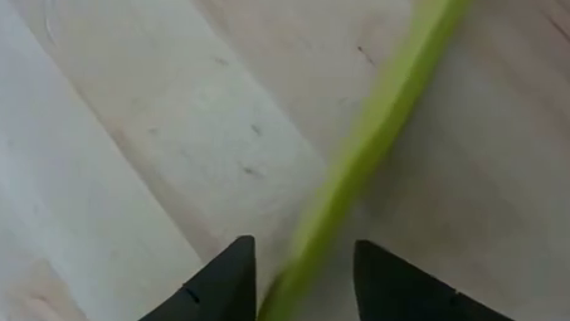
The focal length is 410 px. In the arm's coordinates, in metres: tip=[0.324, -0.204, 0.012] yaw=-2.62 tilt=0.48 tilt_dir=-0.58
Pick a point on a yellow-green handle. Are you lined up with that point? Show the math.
Yellow-green handle: at (300, 252)
Where the gripper would land: (310, 257)
Error right in the image ≈ -0.003 m
Error up in the image ≈ 0.001 m
Image right, in the arm's axes = (cos(yaw), sin(yaw)) = (cos(-2.62), sin(-2.62)) = (-0.867, -0.498)
Image up, in the arm's axes = (-sin(yaw), cos(yaw)) = (0.498, -0.867)
Move = error right × image right + error up × image up = -0.003 × (-0.867, -0.498) + 0.001 × (0.498, -0.867) = (0.003, 0.001) m
Target = tip + move = (0.324, -0.204) + (0.003, 0.001) = (0.327, -0.203) m
Length of the move = √(0.003² + 0.001²) = 0.003 m
Lined up (within 0.02 m)? 0.003 < 0.02, so yes
